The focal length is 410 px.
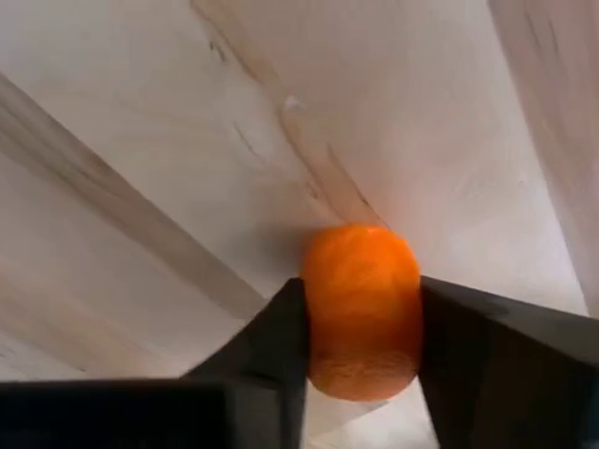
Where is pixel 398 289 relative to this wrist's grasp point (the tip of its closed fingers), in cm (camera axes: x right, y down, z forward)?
(0.8, -0.4, -1.8)

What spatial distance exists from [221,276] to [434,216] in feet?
0.214

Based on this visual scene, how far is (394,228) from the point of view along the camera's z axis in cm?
11.7

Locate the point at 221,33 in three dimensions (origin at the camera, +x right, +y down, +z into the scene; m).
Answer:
(-0.015, -0.038, 0.081)

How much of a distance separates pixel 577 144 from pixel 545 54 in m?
0.030

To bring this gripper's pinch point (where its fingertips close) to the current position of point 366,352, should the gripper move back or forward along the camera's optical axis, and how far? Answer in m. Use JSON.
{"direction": "back", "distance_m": 0.020}

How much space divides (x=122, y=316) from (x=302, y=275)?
63 mm

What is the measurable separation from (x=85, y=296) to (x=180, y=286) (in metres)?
0.027

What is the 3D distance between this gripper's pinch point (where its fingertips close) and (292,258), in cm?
2.2

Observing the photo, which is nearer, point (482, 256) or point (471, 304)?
point (471, 304)

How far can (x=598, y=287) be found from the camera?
147mm

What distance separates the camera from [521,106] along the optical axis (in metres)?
0.097

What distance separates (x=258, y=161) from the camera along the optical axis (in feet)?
0.325

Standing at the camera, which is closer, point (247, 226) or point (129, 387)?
point (129, 387)

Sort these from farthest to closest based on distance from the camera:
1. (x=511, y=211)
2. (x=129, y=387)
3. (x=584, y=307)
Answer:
(x=584, y=307) > (x=511, y=211) > (x=129, y=387)

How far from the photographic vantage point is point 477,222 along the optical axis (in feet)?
0.392

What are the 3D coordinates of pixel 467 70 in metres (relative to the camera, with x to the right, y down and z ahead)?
(0.038, -0.035, 0.091)

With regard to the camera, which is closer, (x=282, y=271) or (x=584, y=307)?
(x=282, y=271)

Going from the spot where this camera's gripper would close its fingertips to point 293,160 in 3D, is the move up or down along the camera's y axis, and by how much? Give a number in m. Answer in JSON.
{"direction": "up", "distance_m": 0.035}

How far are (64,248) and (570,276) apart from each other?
6.43 inches

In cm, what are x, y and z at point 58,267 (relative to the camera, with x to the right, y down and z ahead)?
(-6.6, 1.2, 11.2)

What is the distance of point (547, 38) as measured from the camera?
0.088 m

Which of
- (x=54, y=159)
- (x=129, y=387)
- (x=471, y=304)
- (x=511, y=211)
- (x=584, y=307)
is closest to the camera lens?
(x=129, y=387)

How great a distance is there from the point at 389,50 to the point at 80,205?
0.082 m

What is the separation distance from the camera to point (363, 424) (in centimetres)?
18.5

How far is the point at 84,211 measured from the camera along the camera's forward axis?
0.335ft

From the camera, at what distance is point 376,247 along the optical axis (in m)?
0.095
